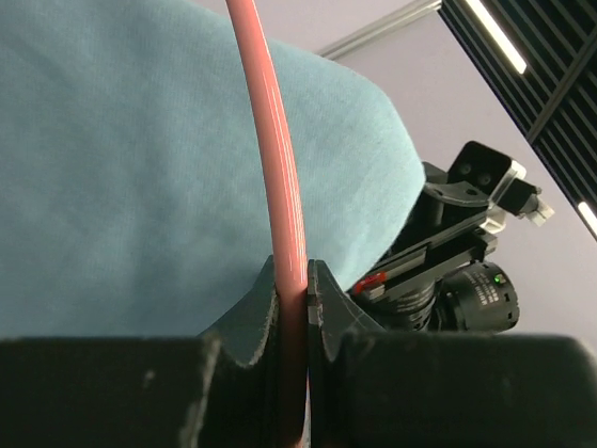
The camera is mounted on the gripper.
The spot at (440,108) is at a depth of 97.3 cm.
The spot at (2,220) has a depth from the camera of 14.9 cm.
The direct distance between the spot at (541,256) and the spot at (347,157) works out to 84.1 cm.
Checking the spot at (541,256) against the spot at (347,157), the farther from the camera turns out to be the spot at (541,256).
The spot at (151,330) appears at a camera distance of 15.8 cm.
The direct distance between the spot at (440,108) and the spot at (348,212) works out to 90.5 cm.
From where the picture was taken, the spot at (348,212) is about 16.9 cm away.
